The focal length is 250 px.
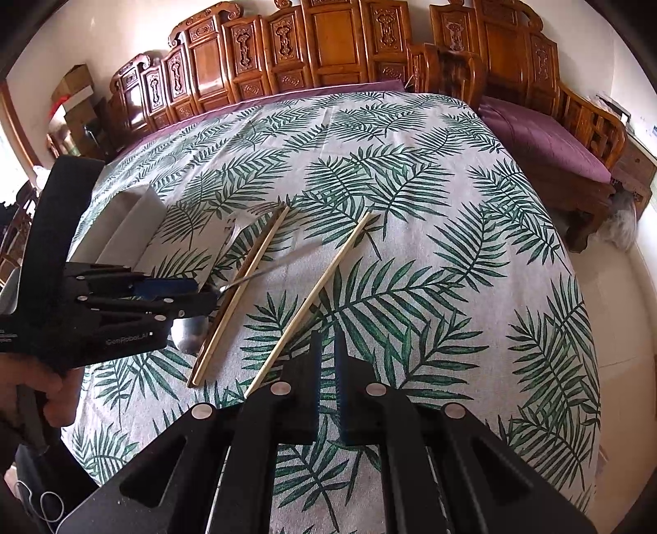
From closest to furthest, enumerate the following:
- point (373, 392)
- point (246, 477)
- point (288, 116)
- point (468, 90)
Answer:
point (246, 477), point (373, 392), point (288, 116), point (468, 90)

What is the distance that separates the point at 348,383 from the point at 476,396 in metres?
0.114

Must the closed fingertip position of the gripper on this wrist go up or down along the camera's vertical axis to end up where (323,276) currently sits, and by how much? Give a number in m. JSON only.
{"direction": "up", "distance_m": 0.037}

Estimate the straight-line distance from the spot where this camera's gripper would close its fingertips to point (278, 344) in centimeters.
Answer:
6.0

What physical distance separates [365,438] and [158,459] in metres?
0.063

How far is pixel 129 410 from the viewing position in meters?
0.156

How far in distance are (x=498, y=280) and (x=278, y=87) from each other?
1312mm

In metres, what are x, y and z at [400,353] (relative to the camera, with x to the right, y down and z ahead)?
(0.050, 0.052, 0.163)

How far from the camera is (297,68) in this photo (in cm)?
90.3

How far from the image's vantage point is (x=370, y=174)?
28.1 centimetres

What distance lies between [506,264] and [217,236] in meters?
0.295

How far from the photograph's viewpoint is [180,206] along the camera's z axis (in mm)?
313

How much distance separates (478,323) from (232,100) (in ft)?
4.855

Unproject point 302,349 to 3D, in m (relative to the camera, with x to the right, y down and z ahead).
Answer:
(-0.017, 0.052, 0.176)

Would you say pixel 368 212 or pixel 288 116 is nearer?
pixel 368 212

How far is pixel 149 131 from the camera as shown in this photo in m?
1.211

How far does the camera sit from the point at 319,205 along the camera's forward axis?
0.260 m

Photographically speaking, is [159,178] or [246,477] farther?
[159,178]

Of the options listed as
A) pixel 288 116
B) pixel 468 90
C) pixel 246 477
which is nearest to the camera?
pixel 246 477

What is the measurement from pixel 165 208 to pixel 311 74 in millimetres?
1074

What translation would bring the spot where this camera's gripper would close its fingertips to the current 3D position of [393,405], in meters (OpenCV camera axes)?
(0.020, 0.005, -0.057)

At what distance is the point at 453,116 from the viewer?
373 mm

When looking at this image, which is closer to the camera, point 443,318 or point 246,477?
point 246,477

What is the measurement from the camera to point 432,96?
447 mm

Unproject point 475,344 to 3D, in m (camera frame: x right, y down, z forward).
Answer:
(0.107, 0.049, 0.156)

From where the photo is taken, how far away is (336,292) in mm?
198

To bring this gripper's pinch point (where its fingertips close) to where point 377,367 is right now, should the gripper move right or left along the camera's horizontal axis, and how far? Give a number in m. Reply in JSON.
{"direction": "right", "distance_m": 0.033}
